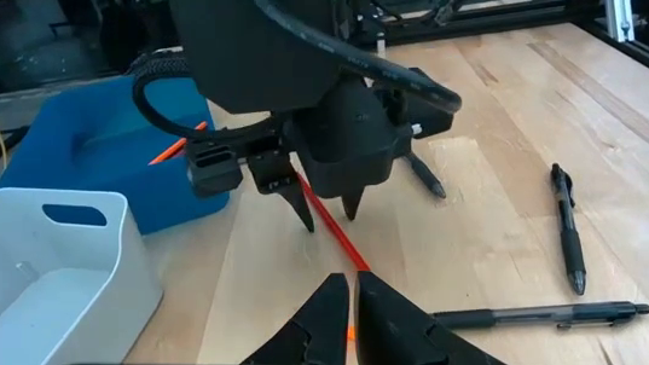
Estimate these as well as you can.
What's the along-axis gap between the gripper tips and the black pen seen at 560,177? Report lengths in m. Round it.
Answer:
approximately 0.22 meters
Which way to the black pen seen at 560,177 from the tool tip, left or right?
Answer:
right
